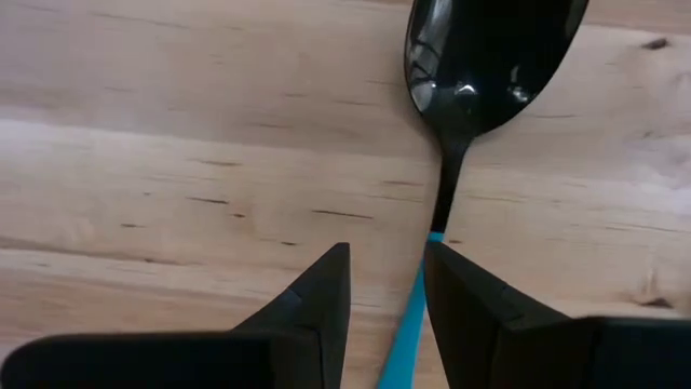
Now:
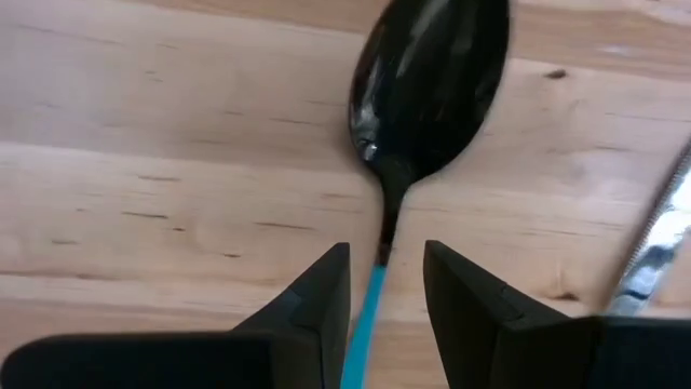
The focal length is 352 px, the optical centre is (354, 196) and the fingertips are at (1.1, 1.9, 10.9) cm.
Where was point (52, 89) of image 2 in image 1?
[121, 74]
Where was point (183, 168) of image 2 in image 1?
[243, 152]
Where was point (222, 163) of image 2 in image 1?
[283, 148]
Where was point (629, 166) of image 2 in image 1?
out of view
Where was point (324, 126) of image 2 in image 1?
[390, 108]
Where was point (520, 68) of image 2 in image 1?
[613, 39]
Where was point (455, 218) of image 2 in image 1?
[526, 209]
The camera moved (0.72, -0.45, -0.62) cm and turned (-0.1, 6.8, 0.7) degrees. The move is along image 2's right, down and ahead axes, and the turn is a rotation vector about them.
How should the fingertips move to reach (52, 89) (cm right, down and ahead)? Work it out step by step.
In image 1: (121, 74)
Lens distortion: small
Corrected for the turn = (121, 74) rotated by (0.1, -6.8, -0.7) degrees = (54, 65)
Parallax in y = 65 - 89 = -24 px
Pixels from centre = 65 - 196 = -131 px
Depth = (focal length · move down - pixels from centre · move ahead) / parallax = (352 · (-0.45) - (-131) · (-0.62)) / (-24) = (-158.4 - 81.22) / (-24) = -239.62 / (-24) = 10.0 cm
Right of the camera ≈ -8.7 cm
Down from the camera ≈ -3.1 cm
Offset = (right, down, depth) - fingertips = (-8.7, -3.1, 10.0) - (1.1, 1.9, 10.9) = (-9.8, -5.0, -0.9) cm
Between the fingers? no
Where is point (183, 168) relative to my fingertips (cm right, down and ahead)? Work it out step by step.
In image 1: (243, 152)
Lens distortion: small
Corrected for the turn = (243, 152) rotated by (0.1, -6.8, -0.7) degrees = (194, 151)
Parallax in y = 151 - 168 = -17 px
Pixels from centre = 151 - 196 = -45 px
Depth = (focal length · move down - pixels from centre · move ahead) / parallax = (352 · (-0.45) - (-45) · (-0.62)) / (-17) = (-158.4 - 27.9) / (-17) = -186.3 / (-17) = 11.0 cm
Right of the camera = (x - centre x) · depth / focal length = (183 - 354) · 11.0 / 352 = -5.3 cm
Down from the camera = (y - centre y) · depth / focal length = (168 - 196) · 11.0 / 352 = -0.9 cm
Offset = (right, down, depth) - fingertips = (-5.3, -0.9, 11.0) - (1.1, 1.9, 10.9) = (-6.4, -2.8, 0.1) cm
Between the fingers? no
